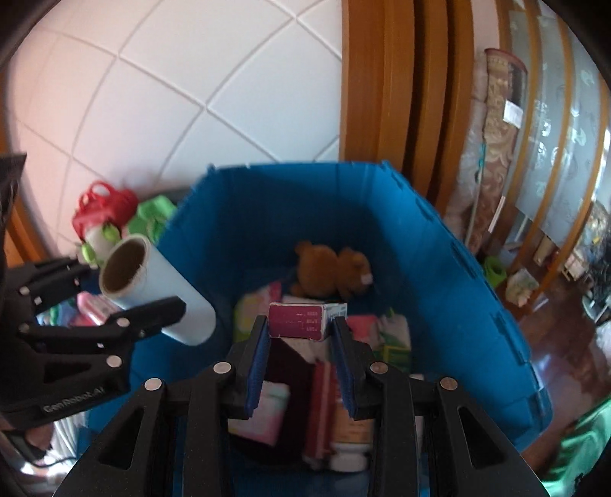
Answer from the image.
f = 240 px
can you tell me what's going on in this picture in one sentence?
black robot grippers are holding a small box and a pale roll around a big open container with a stuffed toy and assorted packages inside.

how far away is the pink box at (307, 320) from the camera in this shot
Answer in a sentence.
The pink box at (307, 320) sits 10.6 centimetres from the camera.

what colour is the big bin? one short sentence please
the big bin is blue.

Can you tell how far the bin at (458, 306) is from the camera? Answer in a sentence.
The distance from the camera to the bin at (458, 306) is 23.8 centimetres.

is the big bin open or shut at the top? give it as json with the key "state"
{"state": "open"}

